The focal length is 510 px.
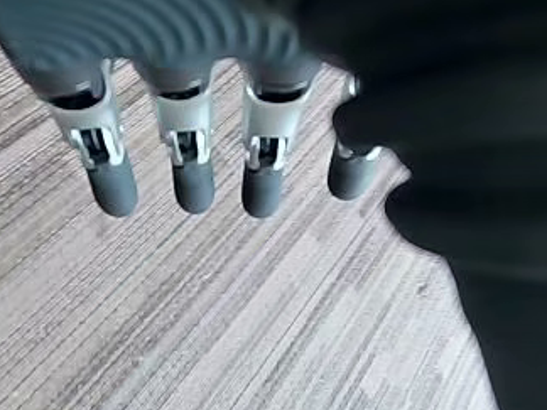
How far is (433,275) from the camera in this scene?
2.944 feet

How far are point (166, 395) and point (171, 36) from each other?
0.542m

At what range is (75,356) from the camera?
0.506 metres

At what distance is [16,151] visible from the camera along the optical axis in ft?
1.681

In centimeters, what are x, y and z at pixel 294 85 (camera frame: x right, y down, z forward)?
(0.5, -2.9, 13.0)

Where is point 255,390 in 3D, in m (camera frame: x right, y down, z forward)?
(-0.023, 0.238, 0.639)

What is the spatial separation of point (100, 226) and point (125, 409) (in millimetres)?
204

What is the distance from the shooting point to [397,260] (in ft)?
2.807

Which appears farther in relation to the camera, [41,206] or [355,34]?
[41,206]

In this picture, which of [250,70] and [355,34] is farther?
[250,70]

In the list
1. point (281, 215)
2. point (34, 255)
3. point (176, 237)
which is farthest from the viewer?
point (281, 215)

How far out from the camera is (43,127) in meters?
0.535

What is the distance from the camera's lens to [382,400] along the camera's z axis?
77.0cm

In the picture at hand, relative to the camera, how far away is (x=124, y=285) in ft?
1.837

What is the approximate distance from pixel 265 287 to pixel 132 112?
0.285 metres

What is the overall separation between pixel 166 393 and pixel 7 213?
0.265m

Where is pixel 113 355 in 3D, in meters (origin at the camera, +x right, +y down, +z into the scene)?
(-0.175, 0.165, 0.534)

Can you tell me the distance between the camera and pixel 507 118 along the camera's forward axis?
0.061 m

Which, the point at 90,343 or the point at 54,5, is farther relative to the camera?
the point at 90,343

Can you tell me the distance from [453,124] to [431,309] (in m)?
0.867

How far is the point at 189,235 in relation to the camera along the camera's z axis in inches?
24.87

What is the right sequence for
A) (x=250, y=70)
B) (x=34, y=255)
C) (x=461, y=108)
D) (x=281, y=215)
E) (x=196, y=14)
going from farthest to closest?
1. (x=281, y=215)
2. (x=34, y=255)
3. (x=250, y=70)
4. (x=196, y=14)
5. (x=461, y=108)

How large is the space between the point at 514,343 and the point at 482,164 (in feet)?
0.084
